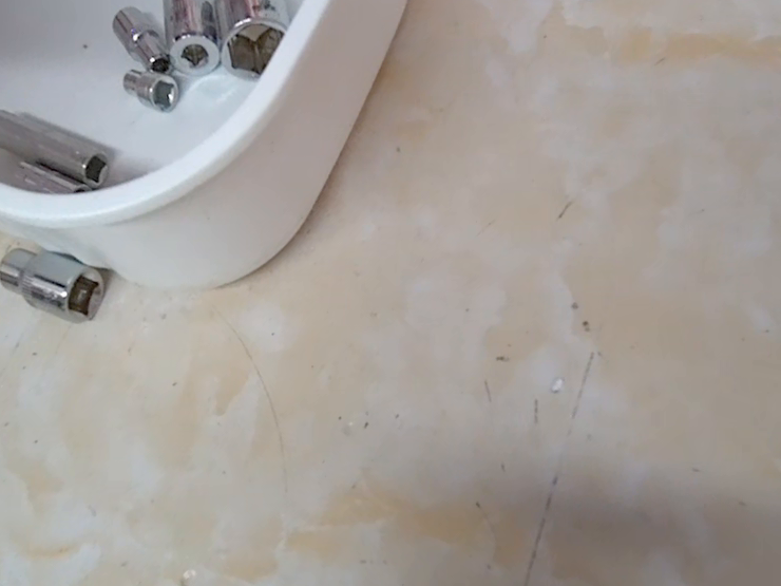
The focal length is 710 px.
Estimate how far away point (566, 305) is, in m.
0.190
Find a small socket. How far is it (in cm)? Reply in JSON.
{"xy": [138, 32], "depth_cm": 24.3}
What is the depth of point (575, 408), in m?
0.180
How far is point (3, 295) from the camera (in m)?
0.235
